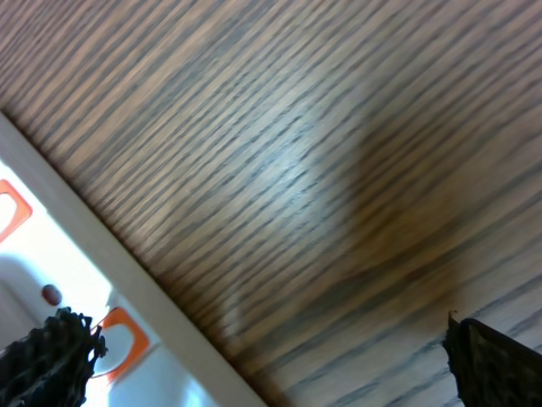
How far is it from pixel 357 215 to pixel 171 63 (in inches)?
3.04

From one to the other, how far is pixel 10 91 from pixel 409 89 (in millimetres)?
138

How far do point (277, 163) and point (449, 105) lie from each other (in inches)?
2.09

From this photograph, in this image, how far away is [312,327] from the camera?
4.69 inches

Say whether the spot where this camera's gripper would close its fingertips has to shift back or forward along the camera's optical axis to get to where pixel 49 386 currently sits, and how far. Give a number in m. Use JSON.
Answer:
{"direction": "back", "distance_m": 0.018}

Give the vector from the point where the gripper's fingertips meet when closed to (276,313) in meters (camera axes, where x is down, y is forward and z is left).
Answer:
(0.002, 0.026, 0.000)

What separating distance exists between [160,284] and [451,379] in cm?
9.9

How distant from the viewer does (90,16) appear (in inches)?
4.87

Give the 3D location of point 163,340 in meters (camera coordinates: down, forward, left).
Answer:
(0.042, 0.111, 0.033)

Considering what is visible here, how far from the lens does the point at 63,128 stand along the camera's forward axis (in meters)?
0.13

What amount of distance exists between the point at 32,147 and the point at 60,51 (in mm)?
35

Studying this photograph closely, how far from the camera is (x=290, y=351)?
0.12 metres

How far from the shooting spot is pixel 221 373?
11.9 cm

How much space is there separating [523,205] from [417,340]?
5.1cm

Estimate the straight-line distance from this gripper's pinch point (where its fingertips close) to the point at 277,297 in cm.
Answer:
2.6

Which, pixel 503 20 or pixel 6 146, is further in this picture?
pixel 6 146

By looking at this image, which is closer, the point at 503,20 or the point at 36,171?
the point at 503,20

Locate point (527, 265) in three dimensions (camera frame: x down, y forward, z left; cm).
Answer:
(1.8, 10.3, -7.4)

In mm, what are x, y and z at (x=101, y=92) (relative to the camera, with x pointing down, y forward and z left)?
(-38, 126, 58)

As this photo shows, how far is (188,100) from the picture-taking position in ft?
0.39

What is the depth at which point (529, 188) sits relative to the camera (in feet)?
0.33

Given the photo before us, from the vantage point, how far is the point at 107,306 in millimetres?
111

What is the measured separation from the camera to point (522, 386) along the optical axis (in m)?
0.07

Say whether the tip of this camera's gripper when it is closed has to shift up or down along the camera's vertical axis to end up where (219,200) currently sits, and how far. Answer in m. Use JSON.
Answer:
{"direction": "up", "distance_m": 0.035}
